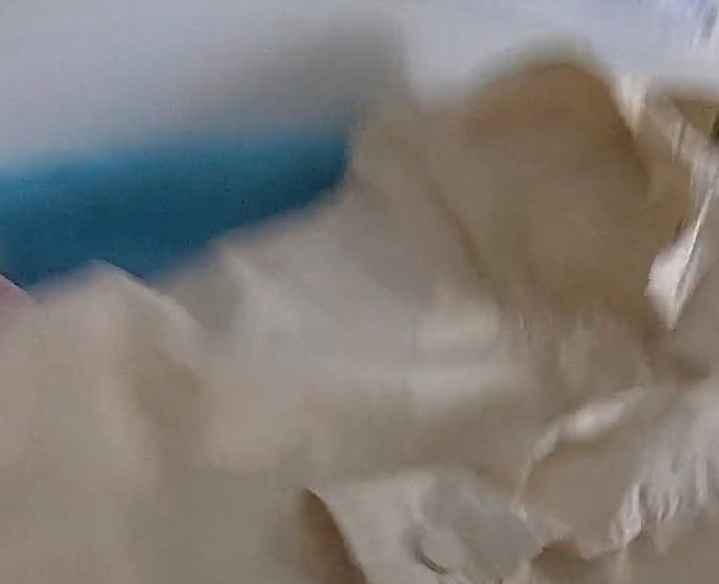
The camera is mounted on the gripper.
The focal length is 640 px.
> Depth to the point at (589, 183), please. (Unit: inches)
10.3 in.
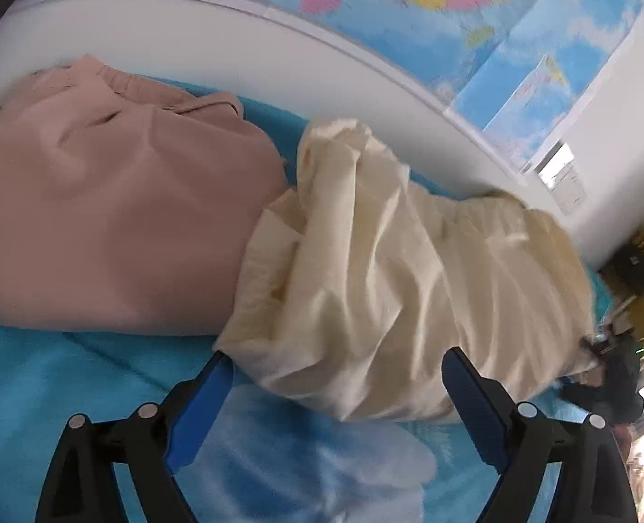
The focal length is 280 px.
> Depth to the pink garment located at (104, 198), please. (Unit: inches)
4.4 in.
